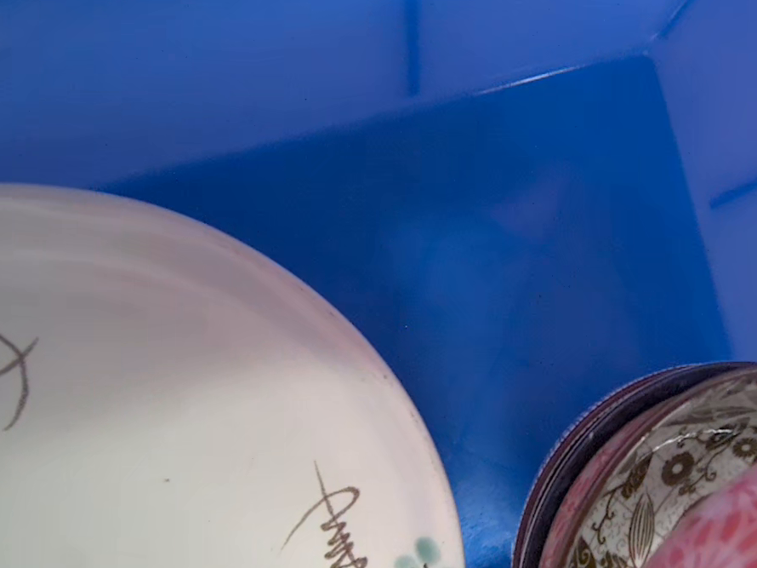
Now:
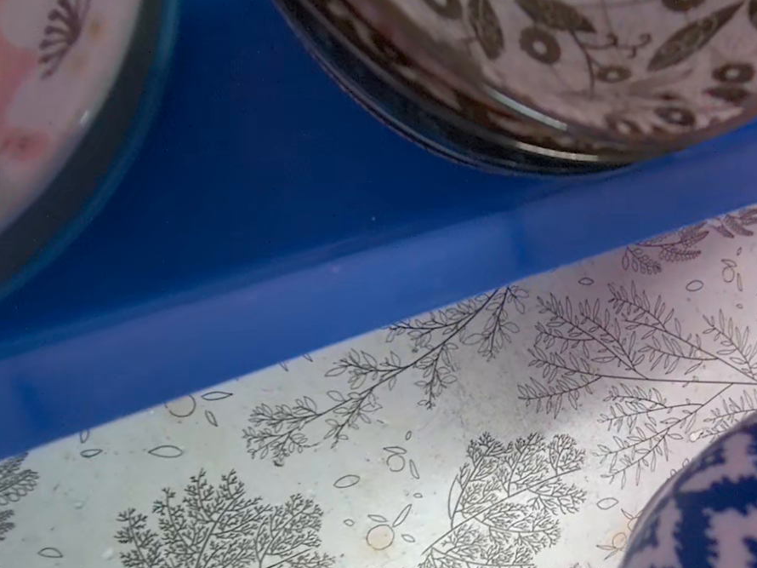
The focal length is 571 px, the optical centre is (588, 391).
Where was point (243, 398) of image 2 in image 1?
out of view
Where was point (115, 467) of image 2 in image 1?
out of view
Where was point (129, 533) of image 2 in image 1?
out of view
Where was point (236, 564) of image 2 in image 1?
out of view
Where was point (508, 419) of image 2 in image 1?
out of view
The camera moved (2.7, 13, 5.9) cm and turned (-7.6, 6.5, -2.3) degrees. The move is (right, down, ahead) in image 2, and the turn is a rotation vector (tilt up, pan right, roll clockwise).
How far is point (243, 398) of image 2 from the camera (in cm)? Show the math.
Same point in image 1: out of view, so can't triangulate
Estimated depth: about 17.7 cm
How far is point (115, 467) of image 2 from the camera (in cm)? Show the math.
Same point in image 1: out of view, so can't triangulate
Estimated depth: about 16.8 cm
